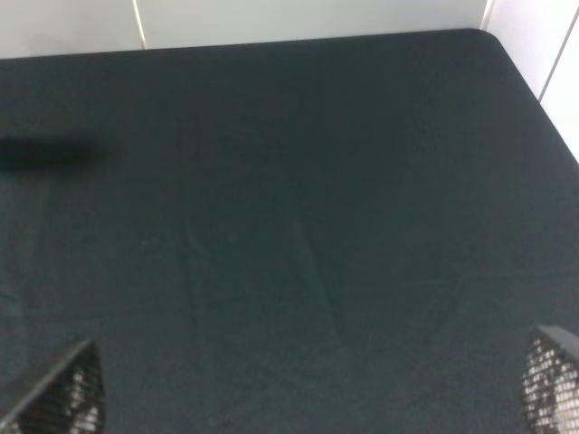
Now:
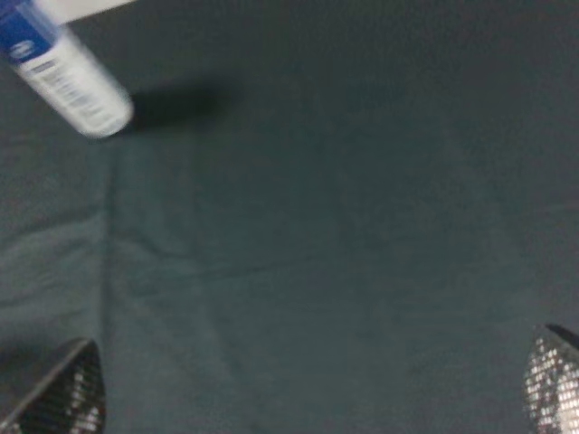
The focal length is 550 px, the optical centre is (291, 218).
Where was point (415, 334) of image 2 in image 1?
[244, 394]
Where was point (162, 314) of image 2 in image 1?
out of view
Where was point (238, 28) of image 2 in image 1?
[119, 106]
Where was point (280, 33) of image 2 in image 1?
[159, 117]
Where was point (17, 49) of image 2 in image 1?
out of view
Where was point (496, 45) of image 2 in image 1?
[341, 159]
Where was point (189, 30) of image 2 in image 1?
[70, 99]
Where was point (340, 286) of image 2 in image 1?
[178, 344]
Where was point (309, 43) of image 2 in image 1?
[184, 130]
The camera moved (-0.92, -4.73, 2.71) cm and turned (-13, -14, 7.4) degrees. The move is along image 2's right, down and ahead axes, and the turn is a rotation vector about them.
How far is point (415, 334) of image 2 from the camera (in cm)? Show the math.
Match in image 1: (244, 394)
Lens distortion: small
With the camera's turn undone = (244, 394) rotated by (13, 14, -7.4) degrees = (393, 261)
Shift in y = 261 − 334 = -73 px
Pixels from centre = 261 − 218 = 43 px
Depth = (focal length × move down − pixels from centre × move ahead) / shift = (550 × (-4.73) − 43 × 2.71) / (-73) = (-2601.5 − 116.53) / (-73) = -2718.03 / (-73) = 37.2 cm
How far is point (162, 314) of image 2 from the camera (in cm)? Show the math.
Match in image 1: out of view, so can't triangulate
Depth by eye ≈ 41.2 cm
